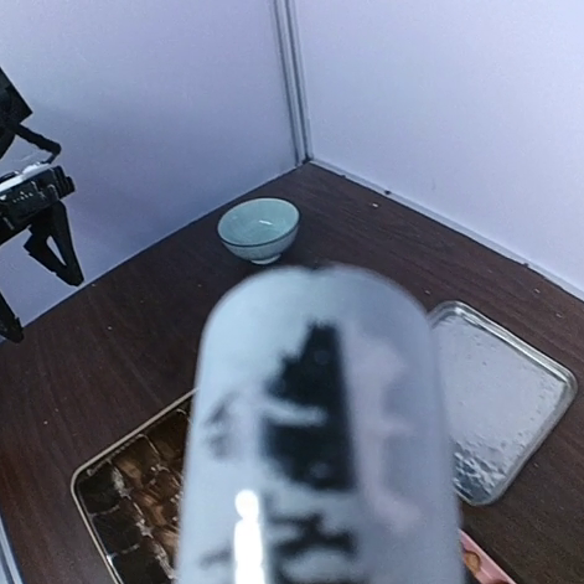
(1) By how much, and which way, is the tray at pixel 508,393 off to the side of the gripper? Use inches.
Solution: right by 7.4
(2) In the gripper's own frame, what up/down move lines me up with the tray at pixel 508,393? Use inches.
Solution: down by 6.4
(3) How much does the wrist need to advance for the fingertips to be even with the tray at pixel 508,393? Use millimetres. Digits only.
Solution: 259
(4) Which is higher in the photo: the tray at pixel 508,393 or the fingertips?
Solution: the tray at pixel 508,393
